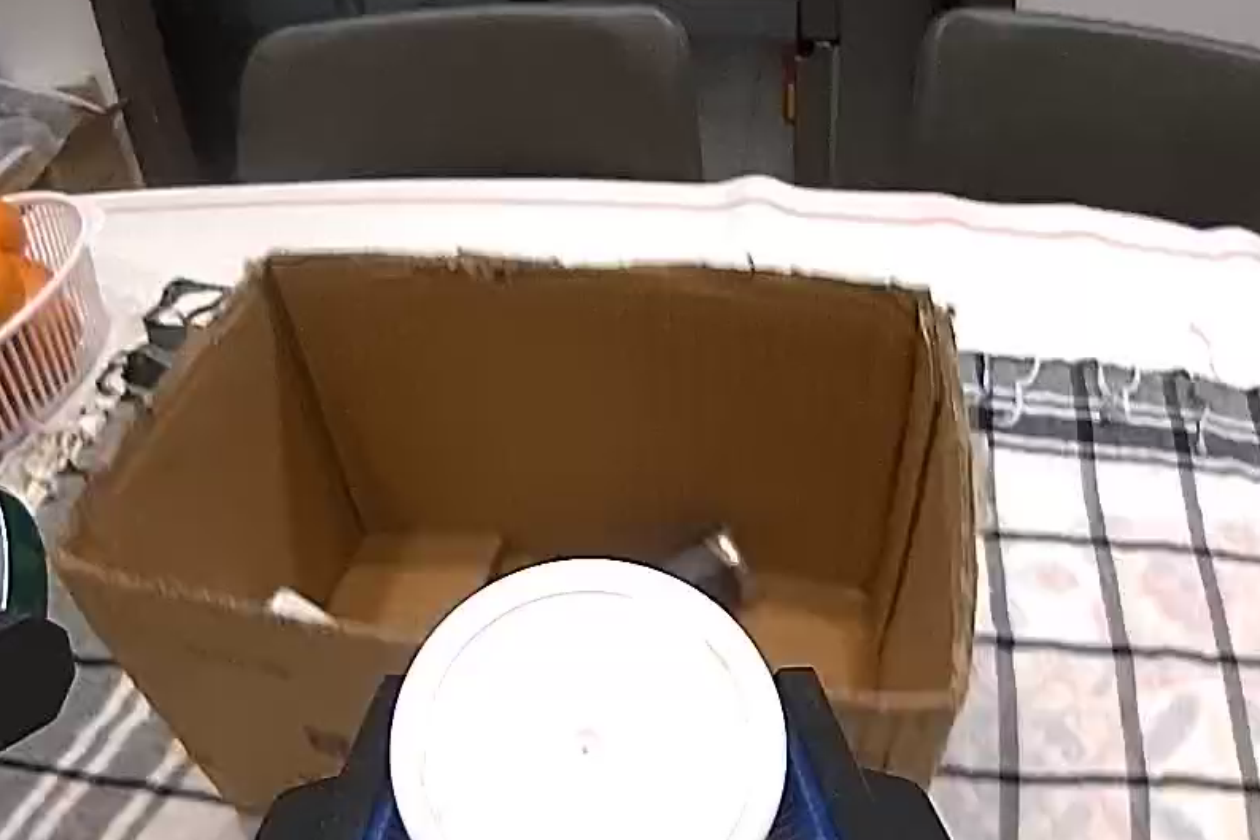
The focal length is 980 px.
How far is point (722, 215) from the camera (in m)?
0.630
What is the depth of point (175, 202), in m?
0.739
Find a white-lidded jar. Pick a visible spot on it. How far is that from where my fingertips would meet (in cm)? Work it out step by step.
Where the fingertips would meet: at (601, 717), depth ≈ 12.9 cm
White-lidded jar: at (588, 753), depth ≈ 9.2 cm
Forward = object depth - fingertip depth = 9.2 - 12.9 = -3.7 cm
Right of the fingertips ≈ -0.2 cm
Down from the fingertips ≈ -0.7 cm
Total distance = √(forward² + right² + down²) = √((-3.7)² + (-0.2)² + (-0.7)²) = 3.8 cm
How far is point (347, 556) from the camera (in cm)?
40.9
